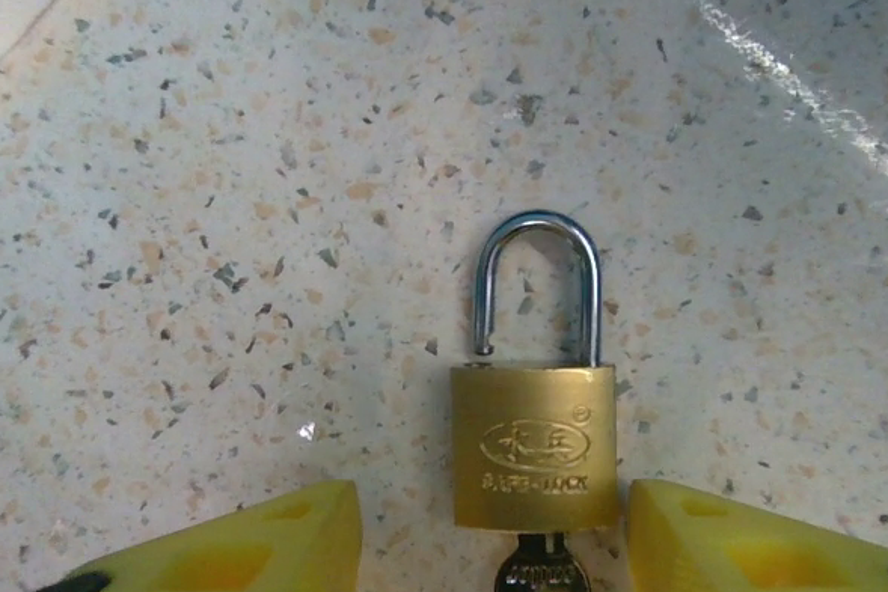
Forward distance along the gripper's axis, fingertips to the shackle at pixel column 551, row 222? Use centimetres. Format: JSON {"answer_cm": 2.2}
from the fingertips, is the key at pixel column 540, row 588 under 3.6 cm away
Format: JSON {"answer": true}
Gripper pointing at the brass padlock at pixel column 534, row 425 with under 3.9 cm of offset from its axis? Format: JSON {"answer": true}
